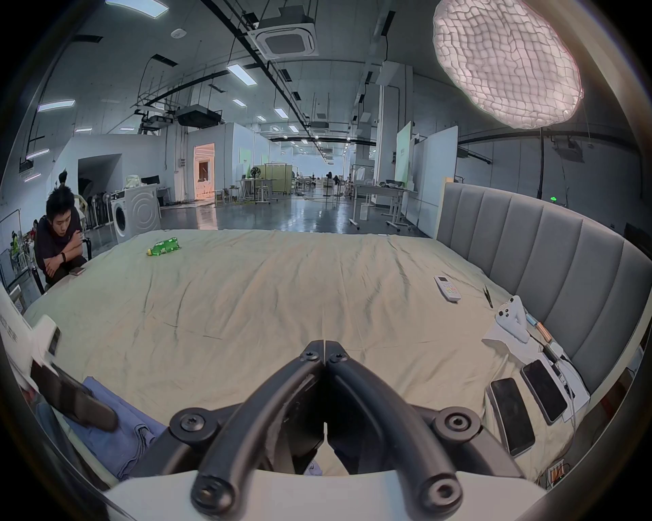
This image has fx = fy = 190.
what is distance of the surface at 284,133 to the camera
Around 633.8 centimeters.

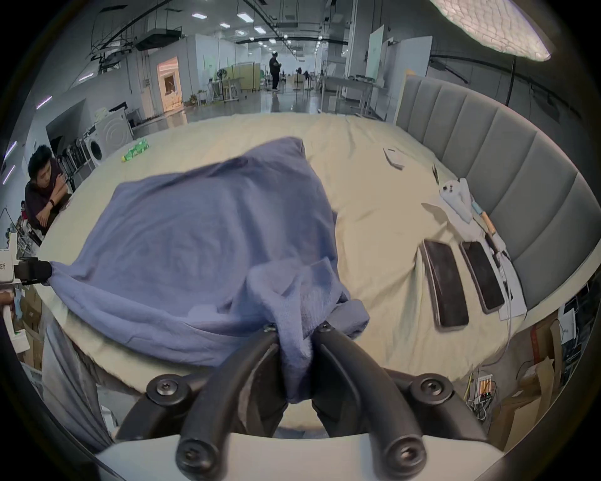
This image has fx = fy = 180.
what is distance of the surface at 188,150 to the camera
Around 49.4 centimeters.

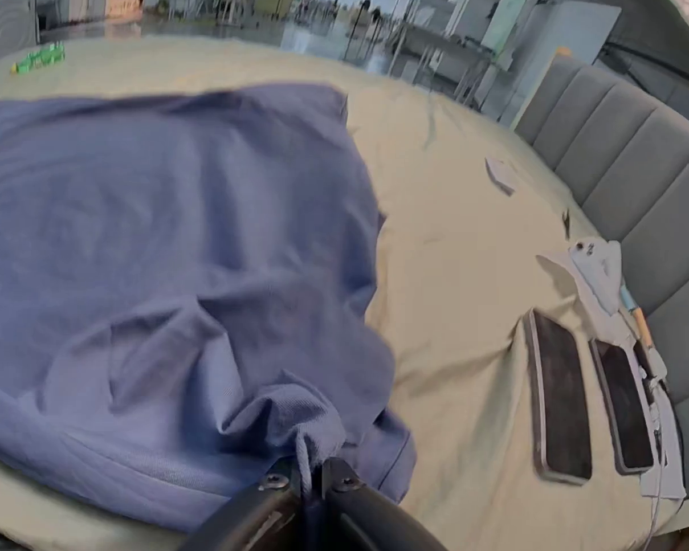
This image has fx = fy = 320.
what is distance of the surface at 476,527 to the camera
Around 14.1 centimeters.

